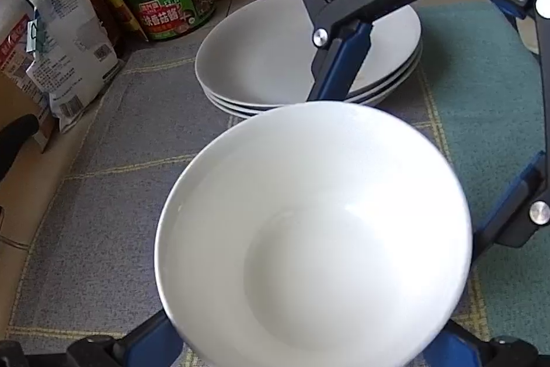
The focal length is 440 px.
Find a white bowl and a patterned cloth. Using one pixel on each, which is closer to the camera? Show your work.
White bowl: pixel (313, 249), depth ≈ 17.4 cm
Patterned cloth: pixel (86, 278), depth ≈ 28.1 cm
Comparison: 17.4 < 28.1
Closer to the camera: white bowl
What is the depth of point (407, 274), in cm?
15.2
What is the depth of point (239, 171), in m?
0.17
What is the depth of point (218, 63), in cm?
34.9
